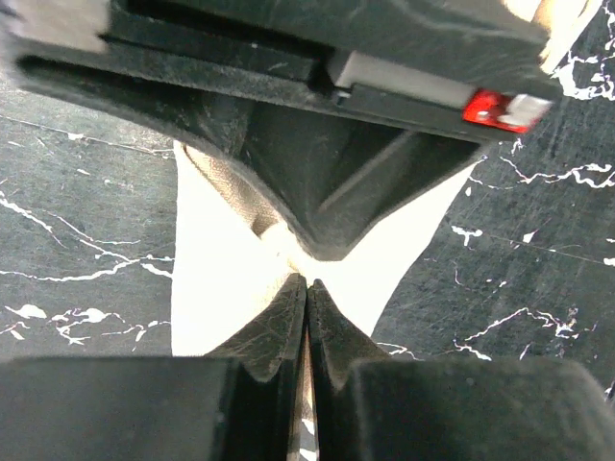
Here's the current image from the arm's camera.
**Question:** Assess if the surface at (x=209, y=433) is at a larger distance from the camera than the surface at (x=75, y=274).
**Answer:** nope

**Question:** What distance is the surface at (x=101, y=242) from the camera at?
**Answer:** I'd estimate 6.2 inches.

**Question:** I need the actual distance from the surface at (x=209, y=433) to the surface at (x=286, y=82), not the on-screen one.
**Answer:** It's about 2.3 inches.

**Question:** Need depth of the surface at (x=580, y=34) from the camera.
**Answer:** Looks like 7.0 inches.

**Question:** Could you tell me how far apart the surface at (x=541, y=270) and the surface at (x=101, y=242) really are?
**Answer:** They're about 8.0 inches apart.

**Question:** Which object lies further away from the lens, the surface at (x=541, y=270) or the surface at (x=313, y=161)?
**Answer:** The surface at (x=541, y=270) is further.

**Question:** I need the actual distance from the surface at (x=75, y=274) to the surface at (x=313, y=161), not the on-screen one.
**Answer:** Around 4.2 inches, point to point.

